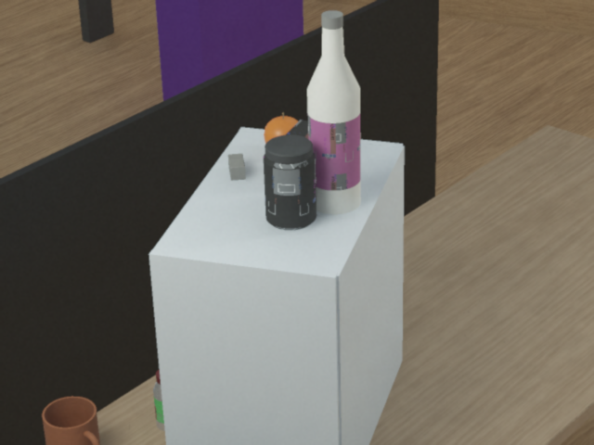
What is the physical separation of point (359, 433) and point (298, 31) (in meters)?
2.810

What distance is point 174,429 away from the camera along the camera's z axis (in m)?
2.271

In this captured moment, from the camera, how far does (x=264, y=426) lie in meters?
2.218

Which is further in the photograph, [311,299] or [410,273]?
[410,273]

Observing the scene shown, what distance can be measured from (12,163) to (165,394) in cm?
262.4

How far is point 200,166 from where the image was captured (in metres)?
3.008

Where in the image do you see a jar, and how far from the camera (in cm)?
[290, 182], 212.5 cm

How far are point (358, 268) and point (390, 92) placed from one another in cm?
133.1

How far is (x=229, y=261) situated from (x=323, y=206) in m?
0.191

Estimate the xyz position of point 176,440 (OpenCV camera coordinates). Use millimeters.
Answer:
(-184, 334, 2281)

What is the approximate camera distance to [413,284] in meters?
2.825

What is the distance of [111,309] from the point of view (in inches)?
115.57

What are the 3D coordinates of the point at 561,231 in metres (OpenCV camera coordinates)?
(0.530, 0.018, 2.983)

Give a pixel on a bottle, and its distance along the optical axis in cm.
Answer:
(335, 123), 213.6 cm

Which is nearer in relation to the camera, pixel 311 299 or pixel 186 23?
pixel 311 299

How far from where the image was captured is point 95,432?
2.342 meters

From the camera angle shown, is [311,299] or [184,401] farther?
[184,401]

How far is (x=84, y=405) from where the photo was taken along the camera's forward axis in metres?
2.376

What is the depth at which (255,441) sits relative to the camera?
223.7 centimetres
